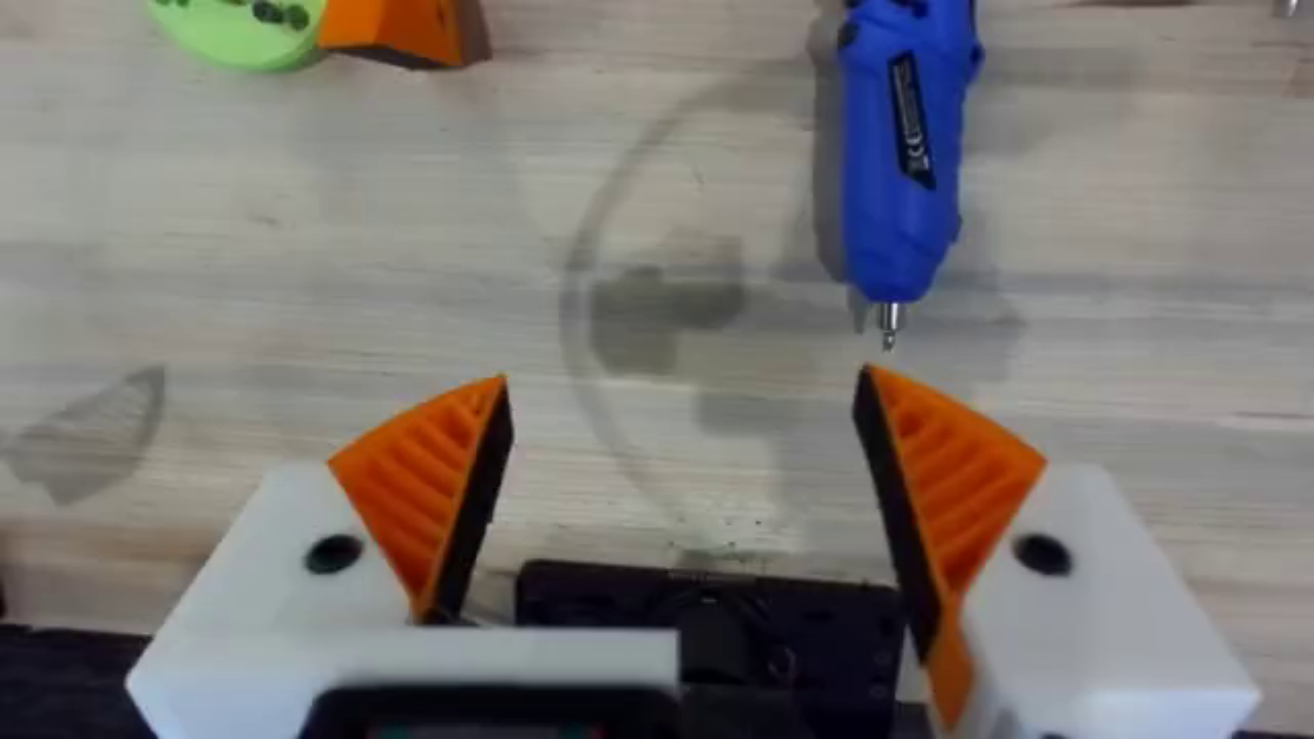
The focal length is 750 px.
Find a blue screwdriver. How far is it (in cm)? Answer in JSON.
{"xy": [910, 48], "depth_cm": 28.1}
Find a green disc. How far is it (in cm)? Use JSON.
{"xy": [261, 44], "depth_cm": 31.3}
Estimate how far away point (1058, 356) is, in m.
0.349
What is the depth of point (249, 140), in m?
0.343
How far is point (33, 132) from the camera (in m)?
0.348
